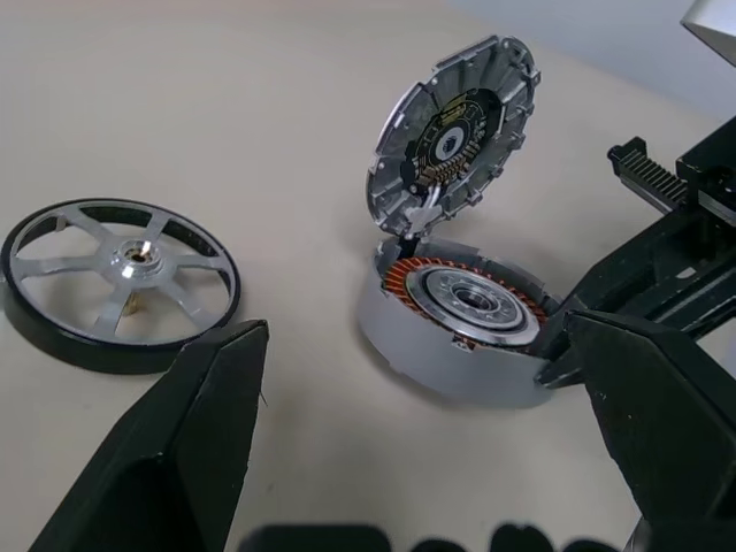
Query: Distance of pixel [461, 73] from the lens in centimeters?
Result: 15.8 cm
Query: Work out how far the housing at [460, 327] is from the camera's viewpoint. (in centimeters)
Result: 17.1 cm
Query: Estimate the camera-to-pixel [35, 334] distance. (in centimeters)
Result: 14.5 cm
